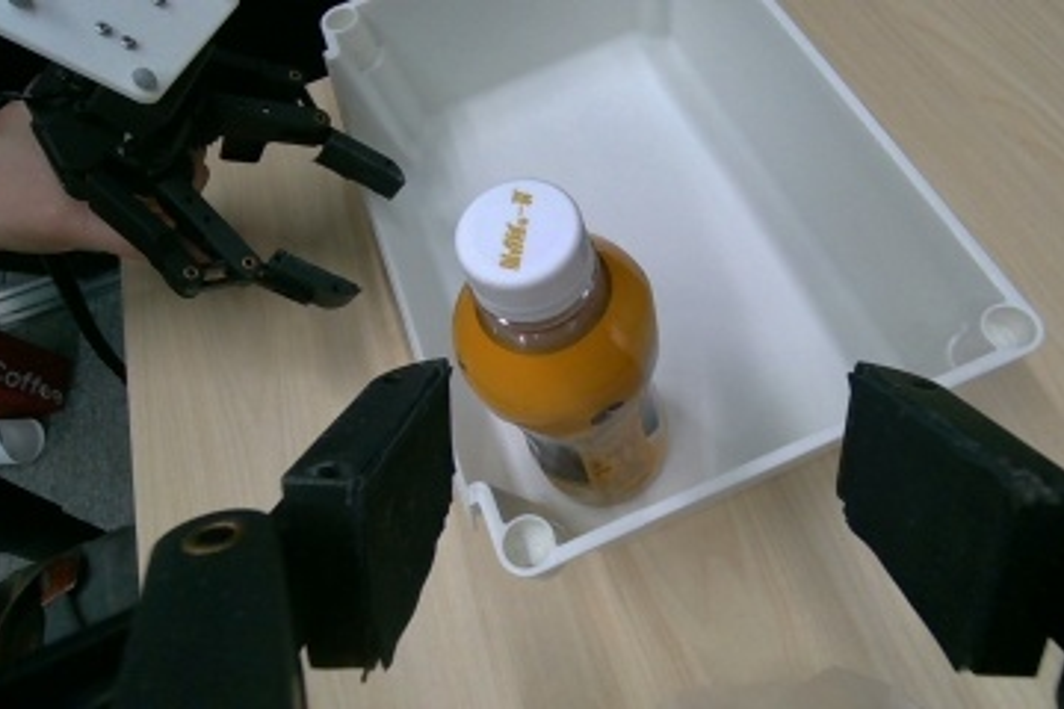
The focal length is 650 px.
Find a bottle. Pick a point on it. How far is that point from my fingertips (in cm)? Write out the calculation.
Where the fingertips would meet: pixel (635, 392), depth ≈ 11.2 cm
Bottle: pixel (557, 332), depth ≈ 15.8 cm
Ahead = object depth - fingertip depth = 15.8 - 11.2 = 4.6 cm
Right of the fingertips ≈ -1.6 cm
Down from the fingertips ≈ -1.2 cm
Distance = sqrt(ahead^2 + right^2 + down^2) = sqrt(4.6^2 + (-1.6)^2 + (-1.2)^2) = 5.0 cm
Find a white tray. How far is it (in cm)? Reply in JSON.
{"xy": [669, 104], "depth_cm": 36.9}
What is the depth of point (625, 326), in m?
0.17
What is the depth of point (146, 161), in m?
0.25
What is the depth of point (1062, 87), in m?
0.34
